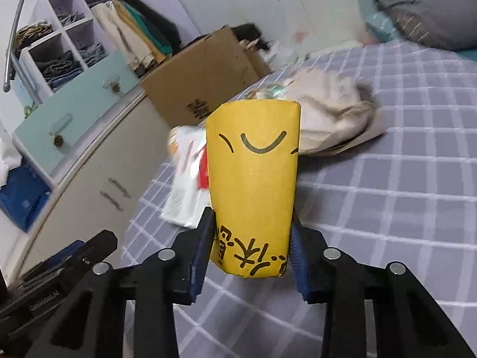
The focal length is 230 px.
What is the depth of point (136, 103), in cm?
98.1
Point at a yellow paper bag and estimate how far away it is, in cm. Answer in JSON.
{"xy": [254, 186], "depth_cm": 9.9}
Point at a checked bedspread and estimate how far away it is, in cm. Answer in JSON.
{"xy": [412, 223], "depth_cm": 11.9}
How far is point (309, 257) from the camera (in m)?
0.079
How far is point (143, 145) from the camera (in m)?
0.970
